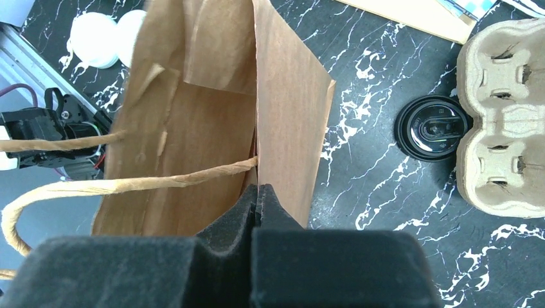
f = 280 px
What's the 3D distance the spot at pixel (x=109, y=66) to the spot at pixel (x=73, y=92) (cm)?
10.0 cm
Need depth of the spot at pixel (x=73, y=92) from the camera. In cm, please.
52.6 cm
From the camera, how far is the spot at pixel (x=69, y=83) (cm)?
52.7 cm
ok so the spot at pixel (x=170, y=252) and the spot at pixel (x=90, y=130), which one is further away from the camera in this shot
the spot at pixel (x=90, y=130)
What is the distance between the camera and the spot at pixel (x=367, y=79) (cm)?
39.5 cm
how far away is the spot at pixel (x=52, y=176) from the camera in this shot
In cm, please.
56.0 cm
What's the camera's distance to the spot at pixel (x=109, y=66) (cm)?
49.7 cm
